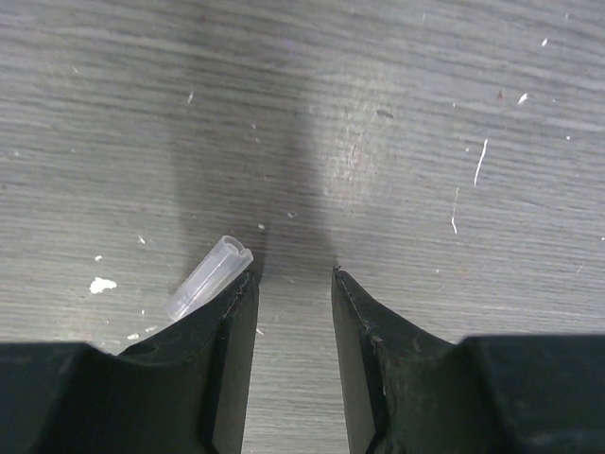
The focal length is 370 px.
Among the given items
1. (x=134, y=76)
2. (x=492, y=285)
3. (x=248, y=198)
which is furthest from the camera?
(x=492, y=285)

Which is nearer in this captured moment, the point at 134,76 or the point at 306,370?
the point at 134,76

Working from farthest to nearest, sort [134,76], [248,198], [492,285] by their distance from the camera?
[492,285] > [248,198] > [134,76]

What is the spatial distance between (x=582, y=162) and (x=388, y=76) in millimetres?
88

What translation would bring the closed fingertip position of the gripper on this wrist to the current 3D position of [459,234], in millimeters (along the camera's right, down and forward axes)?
(69, -17, 3)

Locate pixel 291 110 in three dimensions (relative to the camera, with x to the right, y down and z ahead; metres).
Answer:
(-0.002, -0.040, 0.122)

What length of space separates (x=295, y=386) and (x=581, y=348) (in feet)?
0.548

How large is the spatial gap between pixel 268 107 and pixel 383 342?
0.082m

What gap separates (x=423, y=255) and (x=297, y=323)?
0.062m

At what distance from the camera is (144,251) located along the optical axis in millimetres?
140

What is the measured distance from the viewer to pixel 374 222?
145 millimetres

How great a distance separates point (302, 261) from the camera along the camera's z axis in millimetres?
150

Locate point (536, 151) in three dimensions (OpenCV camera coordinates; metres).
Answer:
(0.090, -0.030, 0.138)

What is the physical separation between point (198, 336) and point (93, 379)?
45 mm

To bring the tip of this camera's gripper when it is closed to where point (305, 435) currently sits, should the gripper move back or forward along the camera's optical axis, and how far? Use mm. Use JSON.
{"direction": "forward", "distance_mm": 55}

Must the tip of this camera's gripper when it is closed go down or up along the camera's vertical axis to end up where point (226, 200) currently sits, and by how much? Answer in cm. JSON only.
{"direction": "up", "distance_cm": 2.9}

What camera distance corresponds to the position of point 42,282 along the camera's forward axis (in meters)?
0.142

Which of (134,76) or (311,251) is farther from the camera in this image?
(311,251)

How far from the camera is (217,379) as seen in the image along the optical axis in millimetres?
76

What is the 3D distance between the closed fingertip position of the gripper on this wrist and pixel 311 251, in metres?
0.013

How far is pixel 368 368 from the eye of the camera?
0.231 ft

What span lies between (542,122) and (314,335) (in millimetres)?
124

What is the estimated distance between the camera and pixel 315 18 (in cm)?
11.0

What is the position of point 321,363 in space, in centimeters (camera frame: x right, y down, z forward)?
(1.2, 6.4, 17.9)

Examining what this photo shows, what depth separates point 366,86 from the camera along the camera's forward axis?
4.76 inches

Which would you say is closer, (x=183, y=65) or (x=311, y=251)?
(x=183, y=65)

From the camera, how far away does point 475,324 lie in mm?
178
